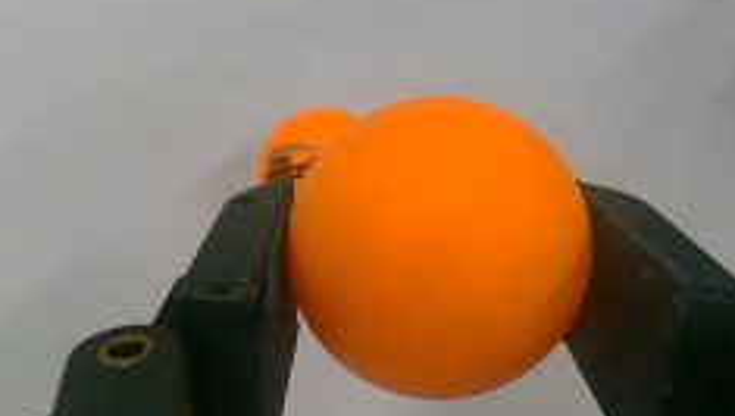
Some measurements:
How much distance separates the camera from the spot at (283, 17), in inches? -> 10.3 inches.
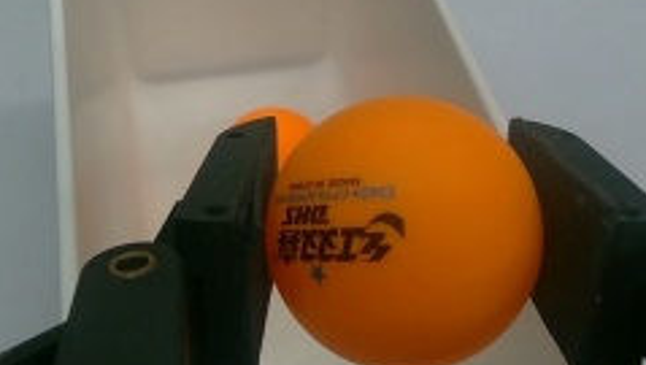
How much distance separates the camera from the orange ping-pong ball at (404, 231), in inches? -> 3.1 inches.
